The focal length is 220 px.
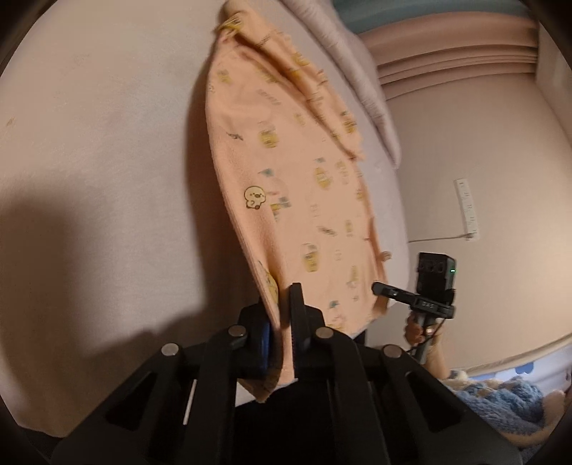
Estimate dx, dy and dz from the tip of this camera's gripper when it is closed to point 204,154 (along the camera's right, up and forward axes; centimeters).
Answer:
(-6.0, 9.1, 1.1)

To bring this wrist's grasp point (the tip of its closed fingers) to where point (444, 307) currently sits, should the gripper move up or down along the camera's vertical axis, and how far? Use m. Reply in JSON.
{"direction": "down", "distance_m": 0.081}

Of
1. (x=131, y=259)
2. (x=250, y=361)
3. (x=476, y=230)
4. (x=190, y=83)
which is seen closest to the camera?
(x=250, y=361)

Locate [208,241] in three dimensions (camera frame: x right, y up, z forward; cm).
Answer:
(-5.1, -0.5, 13.5)

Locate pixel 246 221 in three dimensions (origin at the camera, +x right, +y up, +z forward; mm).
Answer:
(-23, 7, 120)

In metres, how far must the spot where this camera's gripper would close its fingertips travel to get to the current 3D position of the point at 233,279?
0.041

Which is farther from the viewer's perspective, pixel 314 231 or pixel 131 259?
pixel 314 231

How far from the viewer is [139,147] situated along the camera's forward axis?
0.339 feet

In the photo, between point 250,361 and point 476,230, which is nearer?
point 250,361

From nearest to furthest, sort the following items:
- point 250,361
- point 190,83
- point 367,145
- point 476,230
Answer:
point 250,361 → point 190,83 → point 367,145 → point 476,230

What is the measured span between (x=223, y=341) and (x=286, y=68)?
298mm

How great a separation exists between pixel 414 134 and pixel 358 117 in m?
1.045

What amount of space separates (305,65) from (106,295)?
13.56 inches

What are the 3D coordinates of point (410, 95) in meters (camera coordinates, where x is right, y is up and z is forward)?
(0.989, 1.111, 1.305)

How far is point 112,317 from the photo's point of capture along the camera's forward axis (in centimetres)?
7.7

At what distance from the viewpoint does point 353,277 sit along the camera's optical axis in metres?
0.285

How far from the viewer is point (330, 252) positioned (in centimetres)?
24.6

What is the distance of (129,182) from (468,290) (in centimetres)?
162.3

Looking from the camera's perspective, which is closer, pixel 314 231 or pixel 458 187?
pixel 314 231

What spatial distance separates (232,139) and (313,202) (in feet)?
0.401

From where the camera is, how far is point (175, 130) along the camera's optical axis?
125 millimetres

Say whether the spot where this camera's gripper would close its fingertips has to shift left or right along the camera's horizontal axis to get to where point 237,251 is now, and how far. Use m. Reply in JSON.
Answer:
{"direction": "left", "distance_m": 0.036}

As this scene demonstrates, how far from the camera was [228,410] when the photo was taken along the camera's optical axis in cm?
4.4

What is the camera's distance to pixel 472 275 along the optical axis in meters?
1.032

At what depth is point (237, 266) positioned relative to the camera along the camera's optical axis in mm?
151

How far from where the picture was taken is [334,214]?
0.275m

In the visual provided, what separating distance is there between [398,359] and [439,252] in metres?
1.467
